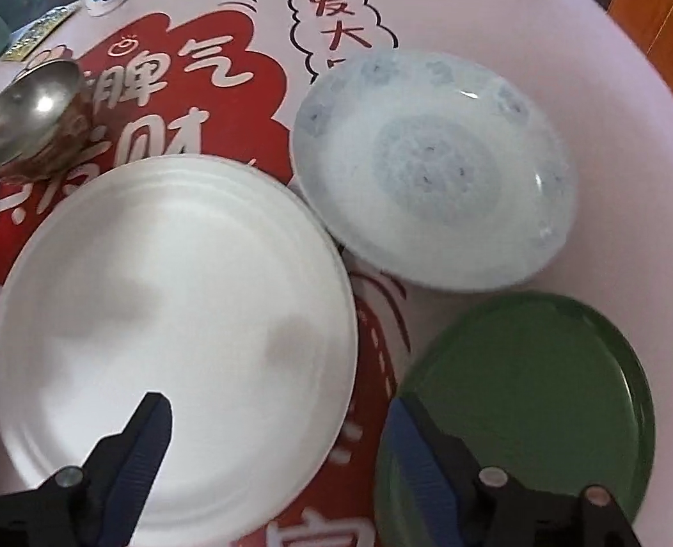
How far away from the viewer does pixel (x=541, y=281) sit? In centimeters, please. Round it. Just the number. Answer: 22
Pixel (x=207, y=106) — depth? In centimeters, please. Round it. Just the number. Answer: 26
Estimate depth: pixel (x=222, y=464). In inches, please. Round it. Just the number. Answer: 7
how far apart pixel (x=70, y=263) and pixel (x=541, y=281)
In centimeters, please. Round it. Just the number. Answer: 30
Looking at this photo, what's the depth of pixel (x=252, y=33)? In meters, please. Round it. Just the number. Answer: 0.30
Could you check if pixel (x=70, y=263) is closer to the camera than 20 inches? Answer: yep
